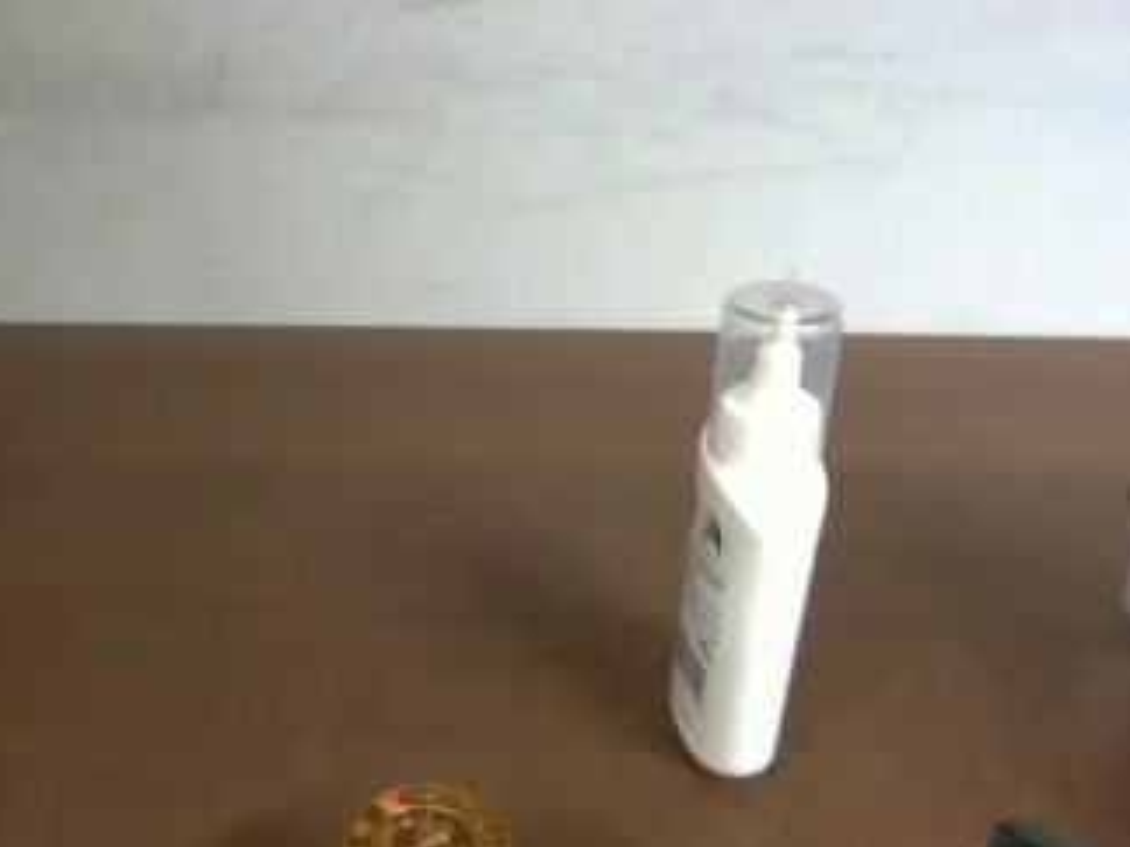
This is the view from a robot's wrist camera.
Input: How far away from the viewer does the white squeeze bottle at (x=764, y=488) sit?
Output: 11.6 inches.
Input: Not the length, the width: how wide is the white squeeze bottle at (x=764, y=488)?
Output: 1.3 inches, roughly.
